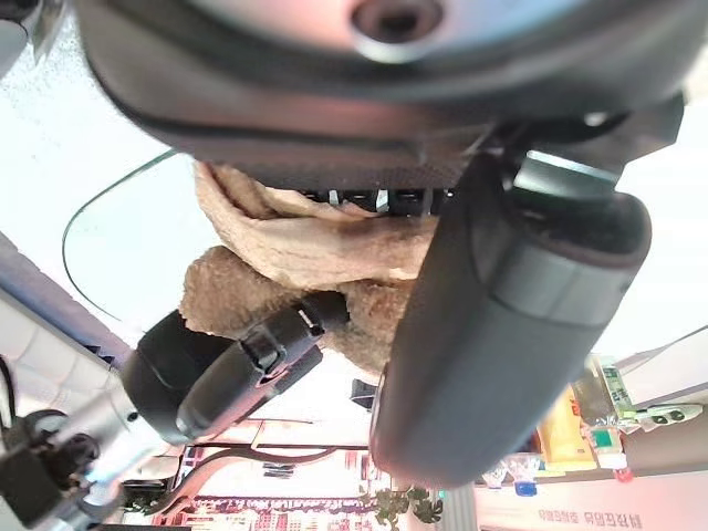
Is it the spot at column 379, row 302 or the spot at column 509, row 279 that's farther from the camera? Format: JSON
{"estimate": "spot at column 379, row 302"}
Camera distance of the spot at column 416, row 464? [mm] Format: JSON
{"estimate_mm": 90}
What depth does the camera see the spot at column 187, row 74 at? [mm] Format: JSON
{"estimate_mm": 47}
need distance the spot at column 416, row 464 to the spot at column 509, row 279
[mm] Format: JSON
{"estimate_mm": 62}
